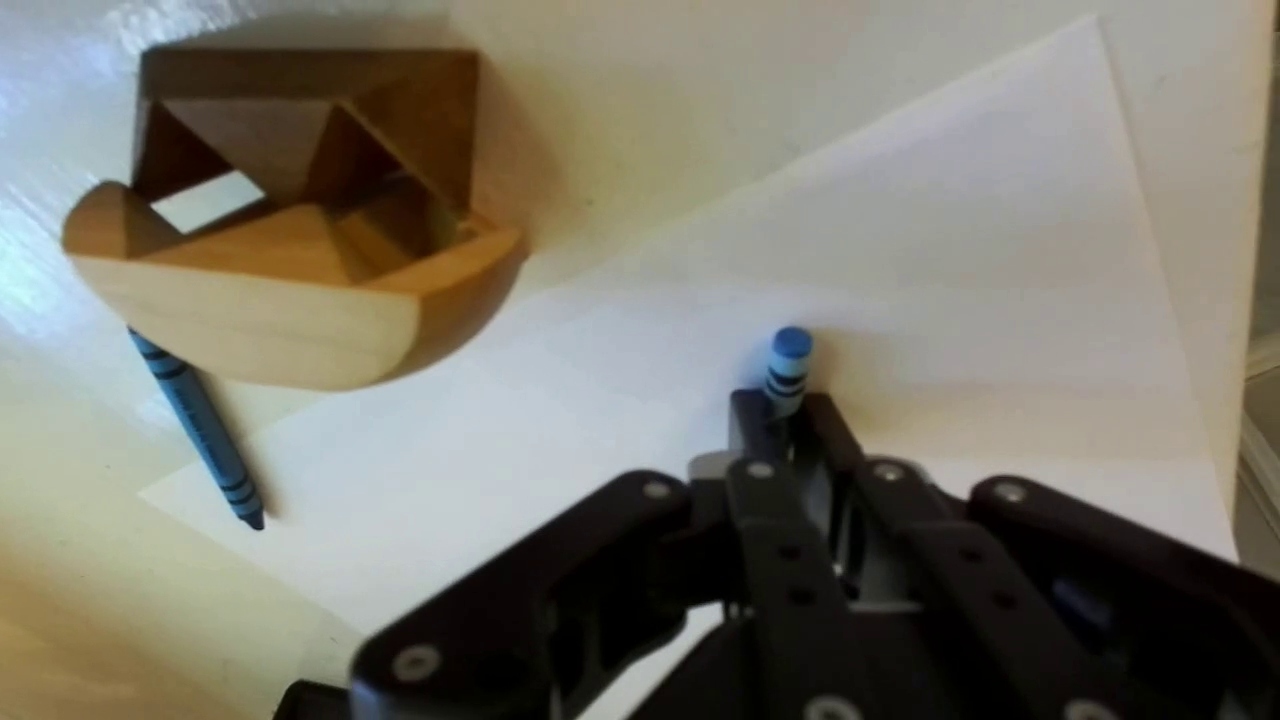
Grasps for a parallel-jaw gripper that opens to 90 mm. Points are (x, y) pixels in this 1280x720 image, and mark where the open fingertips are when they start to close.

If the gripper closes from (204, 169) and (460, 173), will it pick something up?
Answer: No

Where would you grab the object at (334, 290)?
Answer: [[93, 104], [551, 300]]

